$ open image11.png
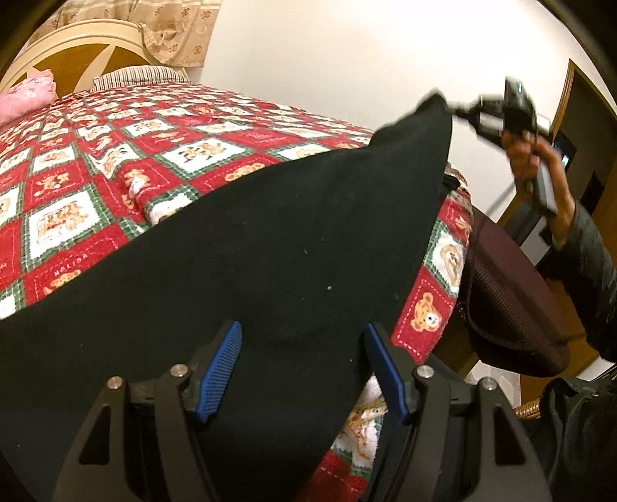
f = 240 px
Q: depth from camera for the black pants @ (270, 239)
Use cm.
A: 14.5 centimeters
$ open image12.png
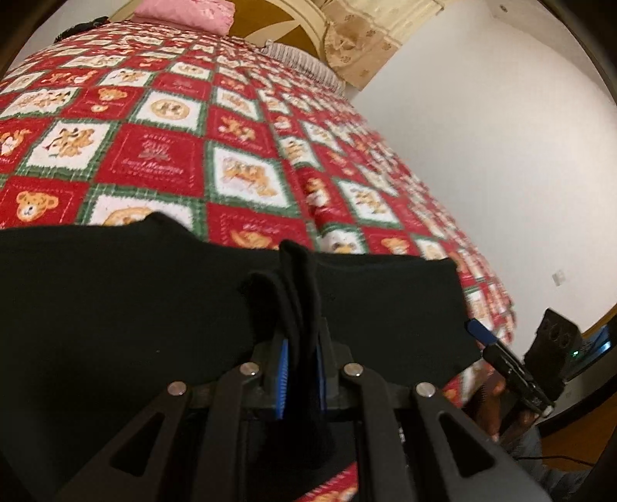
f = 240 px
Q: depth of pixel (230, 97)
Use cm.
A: 29.7 centimeters
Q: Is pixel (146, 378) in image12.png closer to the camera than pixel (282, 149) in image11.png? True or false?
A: true
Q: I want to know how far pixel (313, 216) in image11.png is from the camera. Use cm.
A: 16.2 centimeters
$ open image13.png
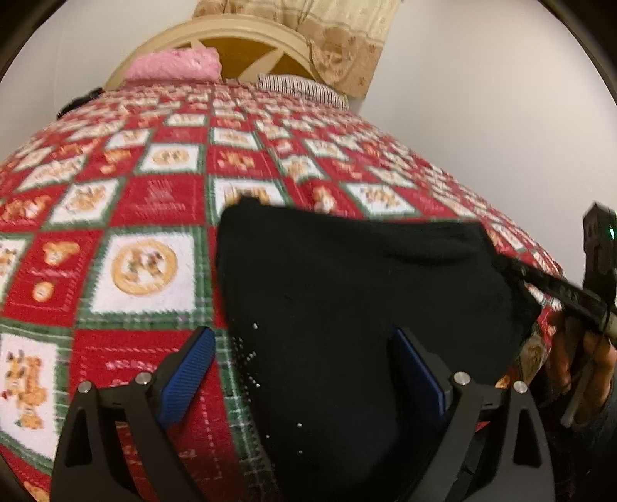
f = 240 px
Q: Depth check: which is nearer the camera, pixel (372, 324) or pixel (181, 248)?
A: pixel (372, 324)
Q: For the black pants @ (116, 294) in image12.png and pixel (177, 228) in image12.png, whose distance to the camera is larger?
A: pixel (177, 228) in image12.png
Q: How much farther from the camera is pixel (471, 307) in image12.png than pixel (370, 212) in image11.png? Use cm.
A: 11.3 centimeters
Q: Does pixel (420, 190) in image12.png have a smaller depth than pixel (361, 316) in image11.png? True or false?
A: false
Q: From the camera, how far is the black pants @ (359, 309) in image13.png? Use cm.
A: 12.1 centimeters
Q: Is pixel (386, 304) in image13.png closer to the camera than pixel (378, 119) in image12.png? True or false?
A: true
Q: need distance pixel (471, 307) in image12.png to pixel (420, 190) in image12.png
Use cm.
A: 55.1 centimeters
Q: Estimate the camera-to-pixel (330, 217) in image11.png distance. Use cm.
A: 16.4 centimeters
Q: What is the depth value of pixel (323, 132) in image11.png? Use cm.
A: 37.1 centimeters
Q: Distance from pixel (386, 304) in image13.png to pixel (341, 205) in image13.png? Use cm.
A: 16.0 centimeters
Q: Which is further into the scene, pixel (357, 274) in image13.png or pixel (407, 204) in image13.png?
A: pixel (407, 204) in image13.png
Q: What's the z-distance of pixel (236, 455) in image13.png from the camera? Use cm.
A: 8.2 centimeters
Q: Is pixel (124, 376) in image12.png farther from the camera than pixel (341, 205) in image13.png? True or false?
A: false
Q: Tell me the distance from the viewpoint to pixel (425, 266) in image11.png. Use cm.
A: 19.2 centimeters
